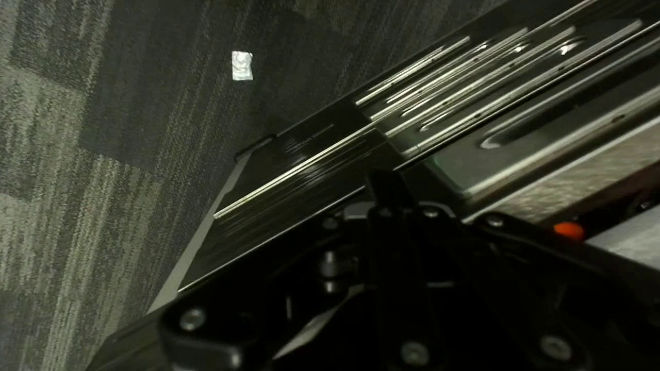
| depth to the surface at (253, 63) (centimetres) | 113.3 |
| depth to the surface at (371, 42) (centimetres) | 114.0 |
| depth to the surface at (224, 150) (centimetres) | 120.1 |
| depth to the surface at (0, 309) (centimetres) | 133.1 |
